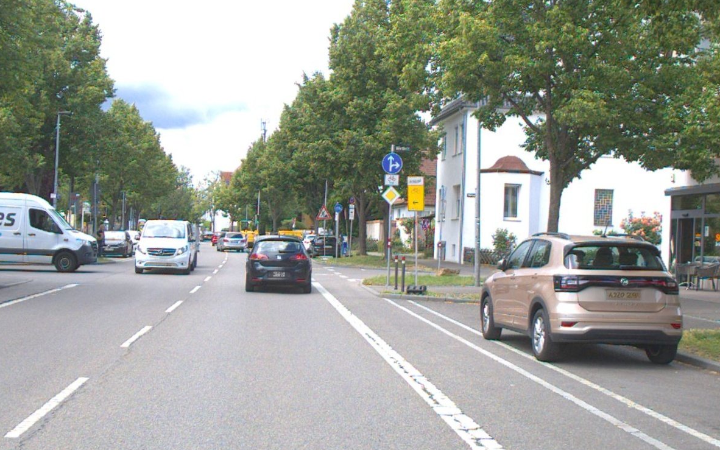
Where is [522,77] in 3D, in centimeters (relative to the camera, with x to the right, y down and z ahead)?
(407, -353, 2497)

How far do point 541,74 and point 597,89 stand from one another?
1.45m

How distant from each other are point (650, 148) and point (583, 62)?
2726mm

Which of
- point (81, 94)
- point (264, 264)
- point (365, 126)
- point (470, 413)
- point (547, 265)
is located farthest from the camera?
point (365, 126)

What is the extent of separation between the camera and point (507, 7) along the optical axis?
2254 cm

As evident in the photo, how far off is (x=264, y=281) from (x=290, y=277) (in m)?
0.66

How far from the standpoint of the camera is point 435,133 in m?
47.5

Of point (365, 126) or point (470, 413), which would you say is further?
point (365, 126)

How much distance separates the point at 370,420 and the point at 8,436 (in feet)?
9.38

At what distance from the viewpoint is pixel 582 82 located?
21.4m

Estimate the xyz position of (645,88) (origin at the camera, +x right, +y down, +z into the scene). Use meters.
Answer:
(6.23, -2.85, 21.97)

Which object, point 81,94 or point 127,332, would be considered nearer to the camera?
point 127,332

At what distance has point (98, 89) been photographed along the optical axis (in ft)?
135

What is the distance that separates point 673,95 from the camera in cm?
2234

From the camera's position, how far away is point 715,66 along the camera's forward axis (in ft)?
75.8

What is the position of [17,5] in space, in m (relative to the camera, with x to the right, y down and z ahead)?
(-7.97, -4.88, 22.54)

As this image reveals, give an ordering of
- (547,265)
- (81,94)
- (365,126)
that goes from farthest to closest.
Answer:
1. (365,126)
2. (81,94)
3. (547,265)

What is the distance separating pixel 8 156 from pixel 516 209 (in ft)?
80.2

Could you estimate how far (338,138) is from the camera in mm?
46681

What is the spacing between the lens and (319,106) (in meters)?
49.8

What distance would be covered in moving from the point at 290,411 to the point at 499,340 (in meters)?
7.06

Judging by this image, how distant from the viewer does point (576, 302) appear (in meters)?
12.1
